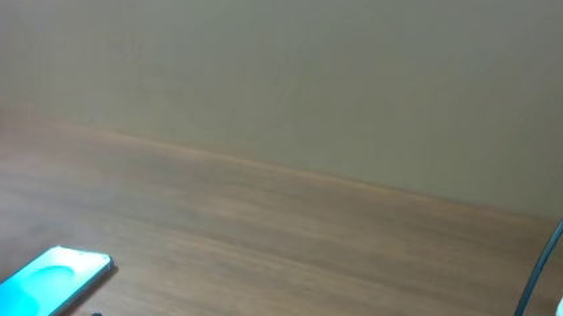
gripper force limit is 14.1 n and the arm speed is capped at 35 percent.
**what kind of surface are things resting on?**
they're on a brown surface that looks like wood, next to a plain greyish wall.

**camera to the point at 255,132 distance pls
(Unit: mm) Number only.**
671

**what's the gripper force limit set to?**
the gripper force limit is 14.1 n.

**Which sits closer to the camera, the point at 354,269 or the point at 94,87, in this frame?**
point at 354,269

**From the camera's point of view, which is nearer: the point at 387,32 or the point at 296,296?**
point at 296,296

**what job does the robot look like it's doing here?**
it's not clear, but it may be about to reach for something on the table.

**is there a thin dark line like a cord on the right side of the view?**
yes, a thin dark cord runs along the right side.

**Estimate depth: the spot located at 11,312. (Unit: mm) Number only.**
341

